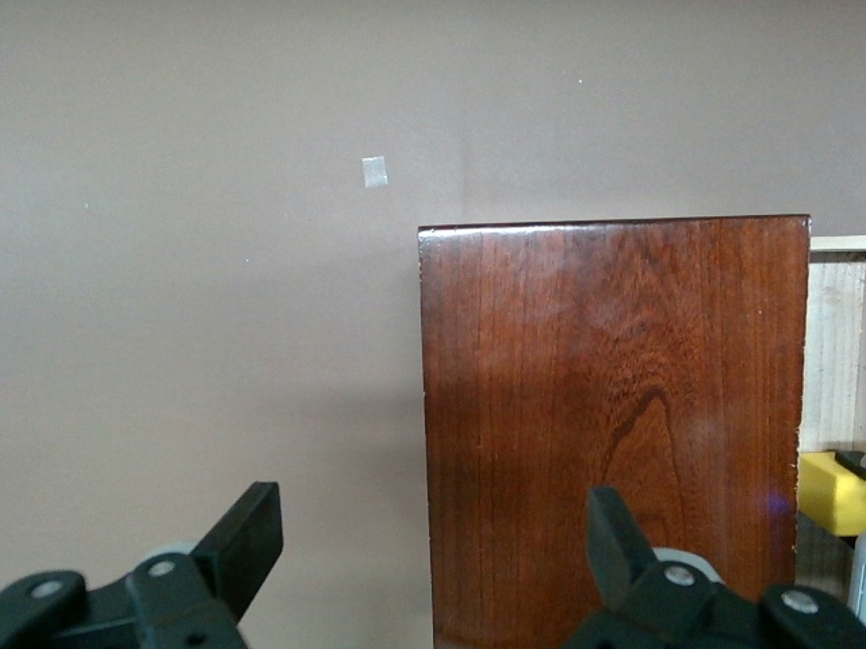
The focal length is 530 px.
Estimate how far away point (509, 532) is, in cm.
36.8
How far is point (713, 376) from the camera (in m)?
0.35
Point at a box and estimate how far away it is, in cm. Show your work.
Location: (608, 404)
Edge pixels: (426, 439), (798, 427)
Span in the image = √((798 - 426)² + (439 - 427)²) = 372 px
Actual span ≈ 25.3 cm
Depth = focal length × actual span / span in the image = 530 × 25.3 / 372 = 36.0 cm
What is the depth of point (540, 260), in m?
0.35
